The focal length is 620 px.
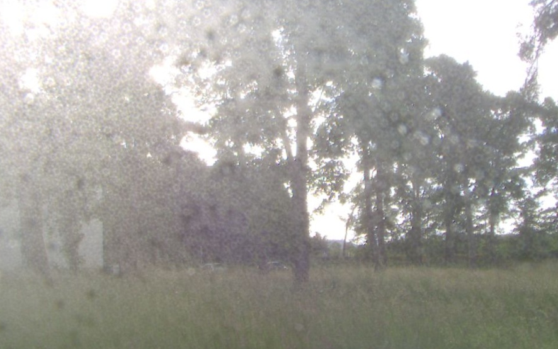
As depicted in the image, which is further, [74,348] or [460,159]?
[460,159]

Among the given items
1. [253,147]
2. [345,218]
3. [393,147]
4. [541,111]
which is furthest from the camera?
[345,218]

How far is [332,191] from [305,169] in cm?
166

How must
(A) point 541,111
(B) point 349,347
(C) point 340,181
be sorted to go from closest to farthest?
(B) point 349,347 → (A) point 541,111 → (C) point 340,181

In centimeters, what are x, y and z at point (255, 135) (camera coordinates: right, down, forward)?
(-75, -115, 2009)

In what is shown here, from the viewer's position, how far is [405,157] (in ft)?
64.6

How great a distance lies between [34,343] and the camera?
17.5 ft

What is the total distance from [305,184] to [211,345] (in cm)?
1624

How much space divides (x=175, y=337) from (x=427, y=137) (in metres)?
46.8

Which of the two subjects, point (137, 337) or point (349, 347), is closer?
point (349, 347)

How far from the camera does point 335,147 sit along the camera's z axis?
19950 millimetres

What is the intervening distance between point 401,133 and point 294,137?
409cm

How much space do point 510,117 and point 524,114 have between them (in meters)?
0.20

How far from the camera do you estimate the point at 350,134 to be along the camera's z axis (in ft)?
64.0

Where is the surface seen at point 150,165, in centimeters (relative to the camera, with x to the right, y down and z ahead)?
(-558, -35, 2729)

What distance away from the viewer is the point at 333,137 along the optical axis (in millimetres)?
23902

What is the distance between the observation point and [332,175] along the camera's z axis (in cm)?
2149

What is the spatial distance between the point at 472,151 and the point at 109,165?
33.5m

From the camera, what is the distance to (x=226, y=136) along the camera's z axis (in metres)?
22.9

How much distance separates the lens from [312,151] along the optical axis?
21.4 meters

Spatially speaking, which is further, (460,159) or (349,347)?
(460,159)

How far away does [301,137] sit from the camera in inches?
816

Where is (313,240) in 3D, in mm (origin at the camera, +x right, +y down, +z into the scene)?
(1292, 2342, 22715)
